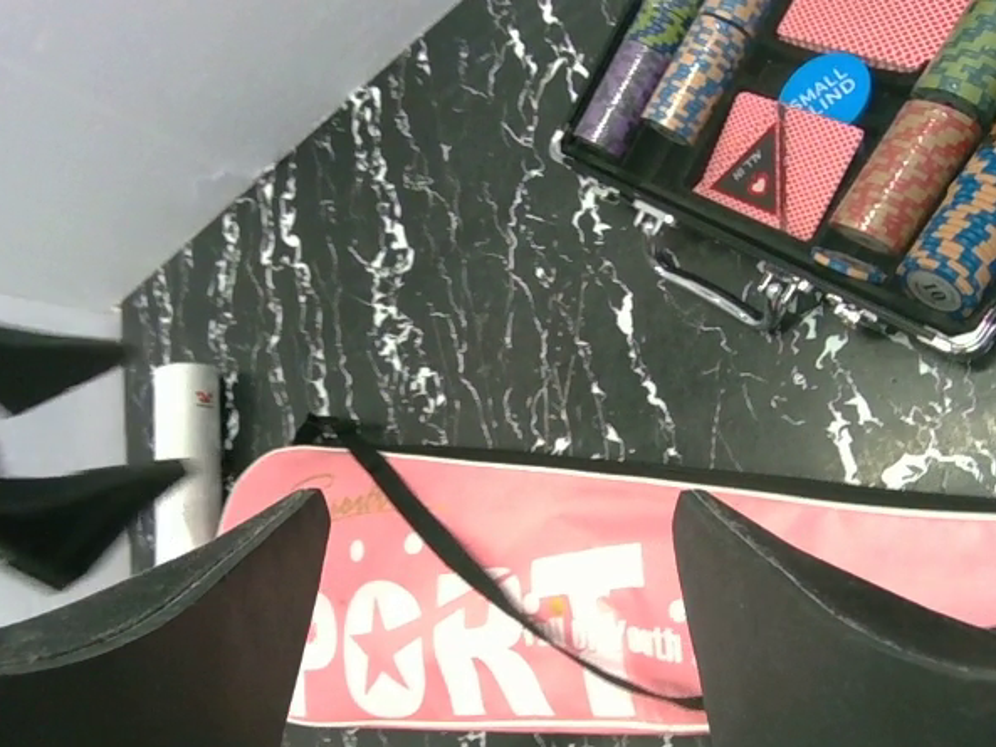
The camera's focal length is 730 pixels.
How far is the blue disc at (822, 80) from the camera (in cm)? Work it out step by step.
True size ≈ 4.6 cm
Edges: (794, 72), (871, 95)
Apparent size = √((871 − 794)² + (95 − 72)²) = 80 px
Distance = focal length × true size / apparent size = 730 × 4.6 / 80 = 42.0 cm
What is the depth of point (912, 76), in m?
0.374
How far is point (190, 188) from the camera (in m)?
0.812
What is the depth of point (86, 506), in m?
0.345
